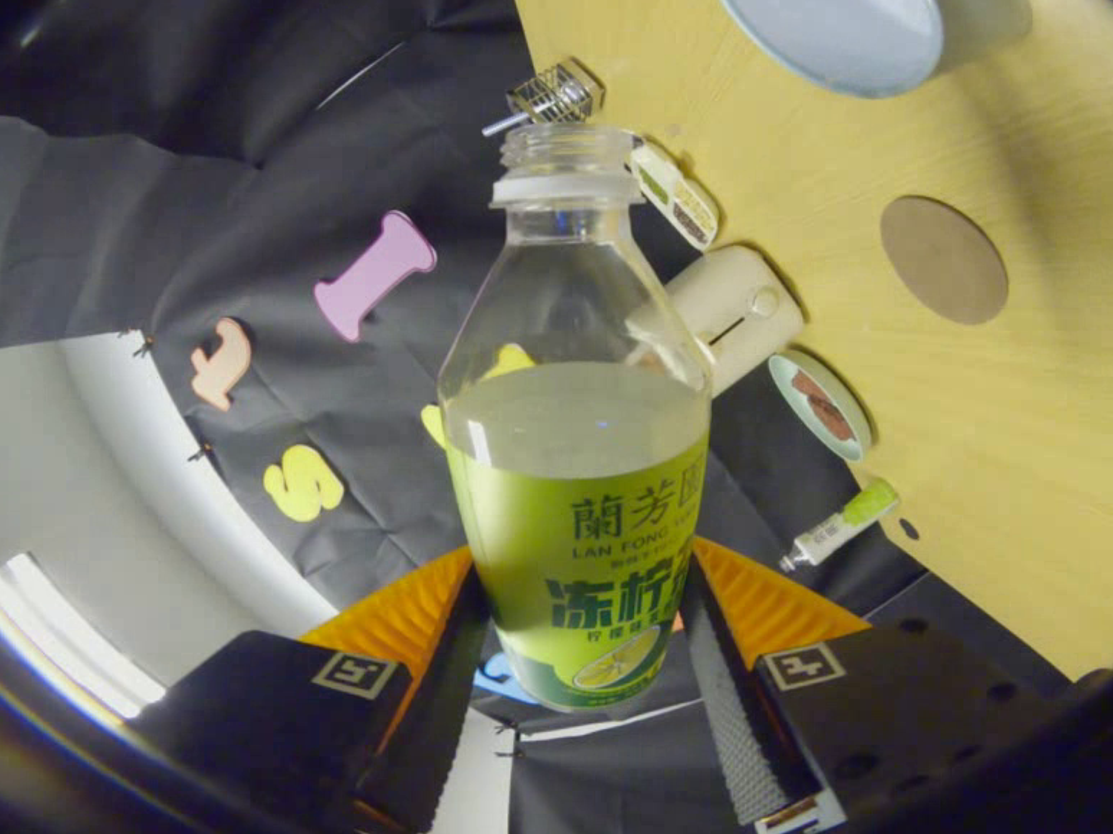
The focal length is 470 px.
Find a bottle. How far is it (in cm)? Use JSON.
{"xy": [575, 390], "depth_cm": 8.0}
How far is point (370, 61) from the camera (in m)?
0.730
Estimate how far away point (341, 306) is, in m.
0.850
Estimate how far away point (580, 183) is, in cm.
8.4
